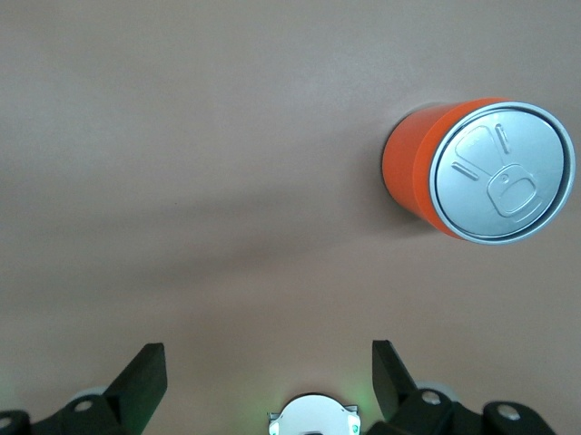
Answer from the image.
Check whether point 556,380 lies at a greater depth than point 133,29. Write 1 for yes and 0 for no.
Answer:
1
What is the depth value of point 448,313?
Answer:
around 655 mm
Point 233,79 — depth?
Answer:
around 563 mm
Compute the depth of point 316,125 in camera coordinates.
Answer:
around 578 mm
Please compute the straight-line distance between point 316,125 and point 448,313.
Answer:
around 424 mm
